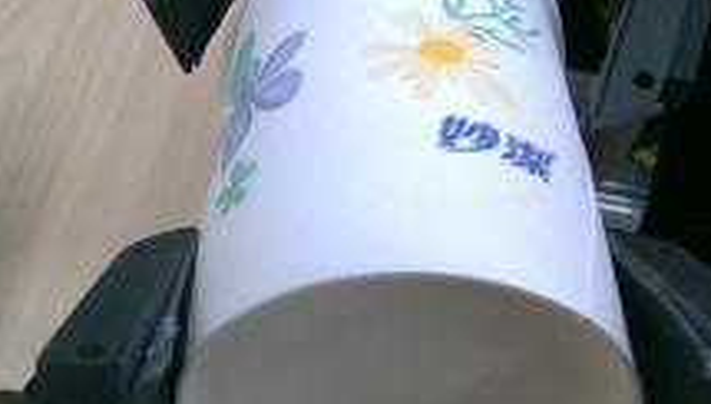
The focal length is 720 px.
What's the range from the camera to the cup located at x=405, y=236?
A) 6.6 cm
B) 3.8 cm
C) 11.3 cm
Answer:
A
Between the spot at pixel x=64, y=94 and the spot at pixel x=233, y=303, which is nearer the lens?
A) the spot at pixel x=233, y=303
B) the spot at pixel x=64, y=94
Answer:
A
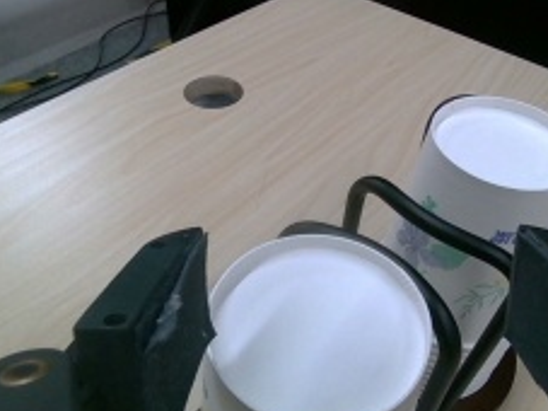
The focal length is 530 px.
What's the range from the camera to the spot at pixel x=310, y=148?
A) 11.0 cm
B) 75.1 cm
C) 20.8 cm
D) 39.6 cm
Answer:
D
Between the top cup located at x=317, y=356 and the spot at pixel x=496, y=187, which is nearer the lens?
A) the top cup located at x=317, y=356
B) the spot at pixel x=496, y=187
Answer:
A
